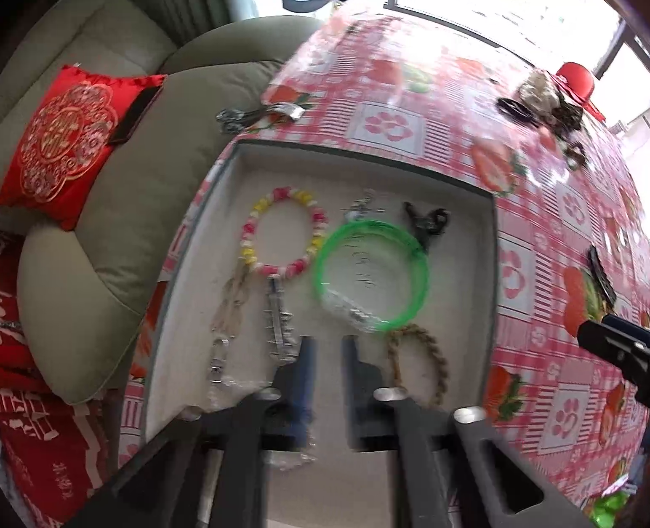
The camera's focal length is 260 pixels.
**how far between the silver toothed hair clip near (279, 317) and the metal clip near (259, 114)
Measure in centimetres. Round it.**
22 cm

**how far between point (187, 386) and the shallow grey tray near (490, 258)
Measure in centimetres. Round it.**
24 cm

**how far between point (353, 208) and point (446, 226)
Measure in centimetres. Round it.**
7 cm

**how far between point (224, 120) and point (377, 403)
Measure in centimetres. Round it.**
33 cm

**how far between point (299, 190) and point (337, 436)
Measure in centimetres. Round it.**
18 cm

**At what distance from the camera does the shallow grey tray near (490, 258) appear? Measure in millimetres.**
163 mm

